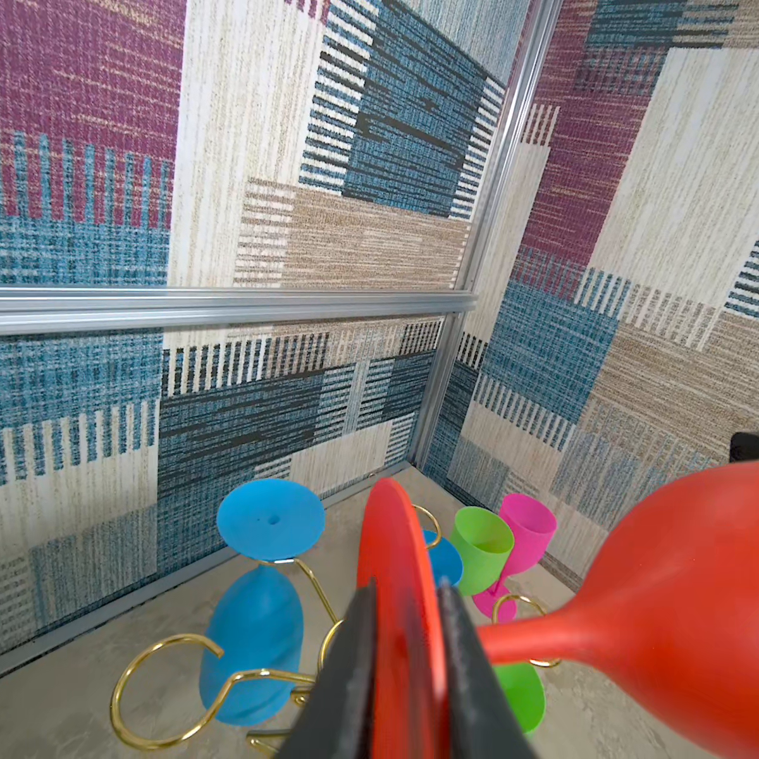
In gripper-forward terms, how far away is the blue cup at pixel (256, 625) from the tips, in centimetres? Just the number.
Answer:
14.9
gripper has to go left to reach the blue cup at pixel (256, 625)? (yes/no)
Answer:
yes
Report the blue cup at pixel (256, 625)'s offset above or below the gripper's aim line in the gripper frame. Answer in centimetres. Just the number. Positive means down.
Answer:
22.5
